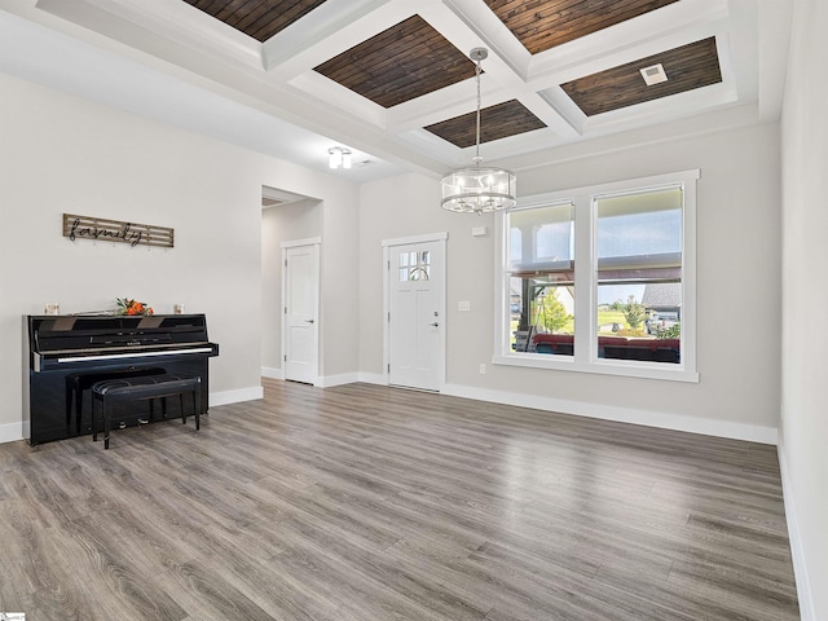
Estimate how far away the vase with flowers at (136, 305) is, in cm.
443.8
